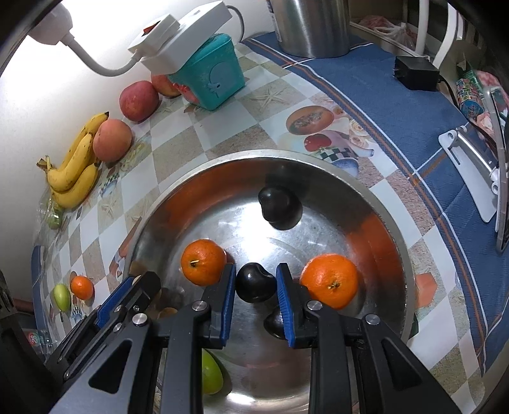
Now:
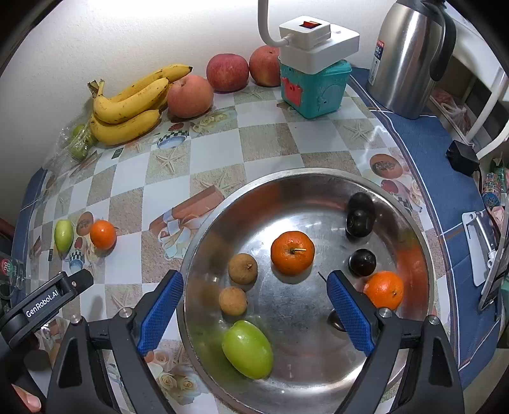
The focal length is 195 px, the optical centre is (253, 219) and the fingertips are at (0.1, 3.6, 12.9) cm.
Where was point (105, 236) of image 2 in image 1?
[82, 289]
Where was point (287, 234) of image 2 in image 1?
[190, 245]
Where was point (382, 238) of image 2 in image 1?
[318, 210]
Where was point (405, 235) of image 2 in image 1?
[345, 198]
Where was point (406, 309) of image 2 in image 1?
[377, 292]
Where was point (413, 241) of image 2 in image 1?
[357, 202]
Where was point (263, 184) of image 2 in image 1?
[163, 199]
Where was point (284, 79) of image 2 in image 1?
[175, 85]
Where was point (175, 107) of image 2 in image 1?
[101, 157]
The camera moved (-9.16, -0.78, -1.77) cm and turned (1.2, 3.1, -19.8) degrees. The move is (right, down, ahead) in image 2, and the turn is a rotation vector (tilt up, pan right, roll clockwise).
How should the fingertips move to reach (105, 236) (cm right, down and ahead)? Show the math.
Same point in image 1: (82, 289)
Lens distortion: too large to triangulate
Estimated depth ≈ 18.1 cm
Right of the camera ≈ -17.5 cm
Down from the camera ≈ 2.1 cm
From the fingertips = (right, down, depth) − fingertips = (-17.5, 2.1, 18.1) − (0.1, 3.6, 12.9) = (-17.6, -1.5, 5.2) cm
Between the fingers? no
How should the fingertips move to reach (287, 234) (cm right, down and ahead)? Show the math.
Same point in image 1: (190, 245)
Lens distortion: small
Corrected for the turn = (190, 245) rotated by (-1.2, -3.1, 19.8) degrees = (172, 224)
Shift in x = 172 − 287 = -115 px
Pixels from centre = 172 − 253 = -81 px
Depth = (focal length × move right − pixels from centre × move ahead) / shift = (195 × (-9.16) − (-81) × (-1.77)) / (-115) = (-1786.2 − 143.37) / (-115) = -1929.57 / (-115) = 16.8 cm
Right of the camera = (x − centre x) × depth / focal length = (287 − 253) × 16.8 / 195 = 2.9 cm
Down from the camera = (y − centre y) × depth / focal length = (234 − 219) × 16.8 / 195 = 1.3 cm
From the fingertips = (right, down, depth) − fingertips = (2.9, 1.3, 16.8) − (0.1, 3.6, 12.9) = (2.8, -2.3, 3.9) cm
Between the fingers? no
